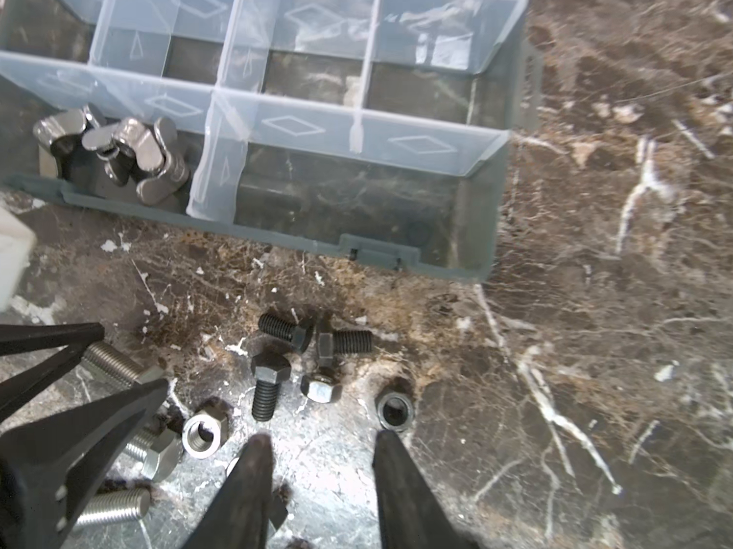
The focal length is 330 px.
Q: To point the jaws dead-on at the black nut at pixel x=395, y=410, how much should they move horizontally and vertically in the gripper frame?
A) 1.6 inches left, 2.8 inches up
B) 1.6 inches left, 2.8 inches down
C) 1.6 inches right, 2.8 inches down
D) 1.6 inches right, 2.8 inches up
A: C
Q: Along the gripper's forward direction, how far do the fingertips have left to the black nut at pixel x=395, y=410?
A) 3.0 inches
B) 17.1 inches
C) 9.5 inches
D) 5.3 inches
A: A
